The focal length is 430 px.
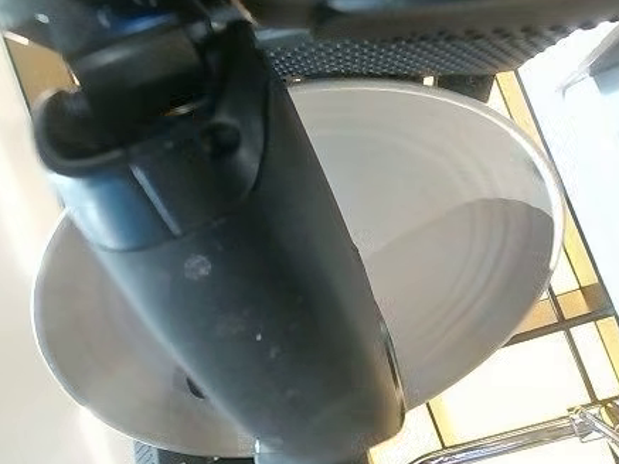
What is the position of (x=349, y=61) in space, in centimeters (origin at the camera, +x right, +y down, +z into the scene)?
(0.7, -3.0, 7.6)

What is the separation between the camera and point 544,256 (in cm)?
15.2

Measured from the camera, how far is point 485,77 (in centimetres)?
9.3

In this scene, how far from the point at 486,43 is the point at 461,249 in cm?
10.8

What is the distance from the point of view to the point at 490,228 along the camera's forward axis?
15.3 centimetres

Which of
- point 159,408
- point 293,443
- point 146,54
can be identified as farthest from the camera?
point 159,408

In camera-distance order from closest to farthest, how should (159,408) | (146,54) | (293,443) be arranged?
1. (146,54)
2. (293,443)
3. (159,408)

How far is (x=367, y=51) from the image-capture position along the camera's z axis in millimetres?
70

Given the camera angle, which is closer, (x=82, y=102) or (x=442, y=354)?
(x=82, y=102)

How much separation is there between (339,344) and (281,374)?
11mm

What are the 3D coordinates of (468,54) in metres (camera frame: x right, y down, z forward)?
(0.026, -0.029, 0.069)

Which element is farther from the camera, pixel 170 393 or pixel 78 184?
pixel 170 393

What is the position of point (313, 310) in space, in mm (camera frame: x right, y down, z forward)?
(1, 13, 68)

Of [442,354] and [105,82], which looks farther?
[442,354]

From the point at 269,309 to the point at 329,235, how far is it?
1.5cm

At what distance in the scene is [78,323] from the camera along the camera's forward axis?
0.130m

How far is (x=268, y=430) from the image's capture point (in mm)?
80

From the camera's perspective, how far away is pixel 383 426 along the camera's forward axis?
8.8 cm

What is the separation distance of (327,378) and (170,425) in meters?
0.092

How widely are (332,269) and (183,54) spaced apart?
0.036m

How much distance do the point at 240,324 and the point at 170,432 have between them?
10.0 centimetres

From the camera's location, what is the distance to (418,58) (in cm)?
7.3

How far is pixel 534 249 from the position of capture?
0.152 metres
